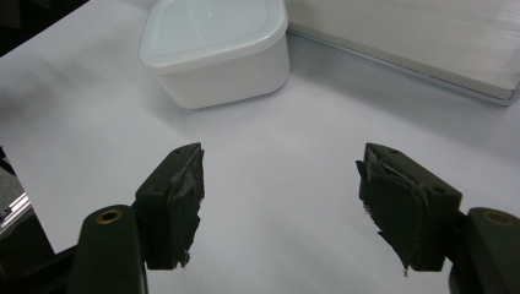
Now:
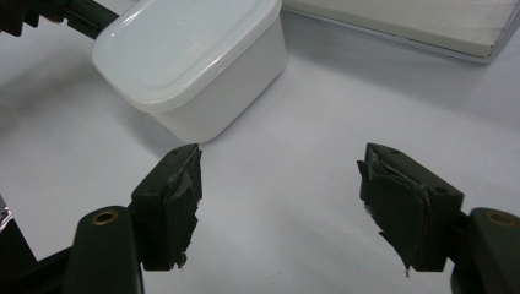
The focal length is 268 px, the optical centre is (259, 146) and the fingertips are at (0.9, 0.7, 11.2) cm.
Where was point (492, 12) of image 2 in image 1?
[512, 58]
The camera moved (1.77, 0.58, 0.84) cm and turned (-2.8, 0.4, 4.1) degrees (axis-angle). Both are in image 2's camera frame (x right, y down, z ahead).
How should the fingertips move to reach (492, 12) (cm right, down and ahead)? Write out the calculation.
In image 1: (512, 58)
Lens distortion: small
Corrected for the turn = (512, 58) rotated by (2.8, -0.4, -4.1) degrees = (506, 26)
Parallax in x = 506 - 492 = 14 px
Pixels from centre = 506 - 259 = 247 px
Depth = (focal length · move right - pixels from centre · move ahead) / parallax = (268 · 1.77 - 247 · 0.84) / 14 = (474.36 - 207.48) / 14 = 266.88 / 14 = 19.1 cm
Right of the camera = (x - centre x) · depth / focal length = (492 - 259) · 19.1 / 268 = 16.6 cm
Down from the camera = (y - centre y) · depth / focal length = (12 - 146) · 19.1 / 268 = -9.6 cm
Offset = (right, down, depth) - fingertips = (16.6, -9.6, 19.1) - (0.9, 0.7, 11.2) = (15.7, -10.3, 7.9) cm
Is that point where the fingertips would close? no
